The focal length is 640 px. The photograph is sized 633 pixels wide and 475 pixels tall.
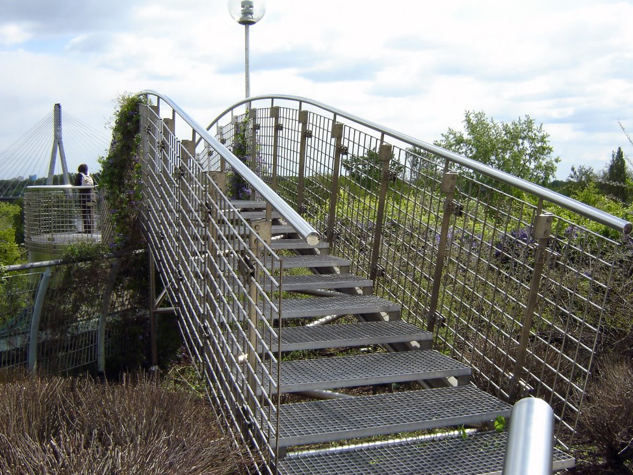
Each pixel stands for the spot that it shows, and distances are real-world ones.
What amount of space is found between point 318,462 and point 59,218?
8676 millimetres

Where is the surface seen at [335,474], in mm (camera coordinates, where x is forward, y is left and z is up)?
(3147, -91, -1168)

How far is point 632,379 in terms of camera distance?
14.9 feet

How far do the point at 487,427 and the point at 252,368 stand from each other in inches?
57.8

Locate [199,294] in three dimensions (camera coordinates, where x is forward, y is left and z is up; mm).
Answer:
(4381, 799, -387)

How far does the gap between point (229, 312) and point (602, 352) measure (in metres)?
4.26

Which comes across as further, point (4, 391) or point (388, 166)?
point (388, 166)

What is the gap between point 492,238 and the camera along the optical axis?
412 cm

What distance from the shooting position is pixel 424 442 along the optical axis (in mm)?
3563

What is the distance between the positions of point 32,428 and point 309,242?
1.68 metres

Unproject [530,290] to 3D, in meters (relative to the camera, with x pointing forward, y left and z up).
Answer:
(3.80, -1.27, -0.31)

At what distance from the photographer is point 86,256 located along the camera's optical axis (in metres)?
7.73

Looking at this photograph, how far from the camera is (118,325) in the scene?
26.5ft

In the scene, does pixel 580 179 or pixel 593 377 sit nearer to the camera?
pixel 593 377

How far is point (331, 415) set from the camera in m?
3.57

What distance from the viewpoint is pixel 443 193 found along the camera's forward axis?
4548 mm

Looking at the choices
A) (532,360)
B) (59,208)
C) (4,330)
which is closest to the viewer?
(532,360)

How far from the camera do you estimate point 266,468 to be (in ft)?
10.7

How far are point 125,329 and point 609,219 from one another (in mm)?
6296

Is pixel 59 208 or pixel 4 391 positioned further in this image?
pixel 59 208

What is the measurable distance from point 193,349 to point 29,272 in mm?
3558

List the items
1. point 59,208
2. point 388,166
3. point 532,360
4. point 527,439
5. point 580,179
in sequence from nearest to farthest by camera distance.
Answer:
point 527,439
point 532,360
point 388,166
point 59,208
point 580,179

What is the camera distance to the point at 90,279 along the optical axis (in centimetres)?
781
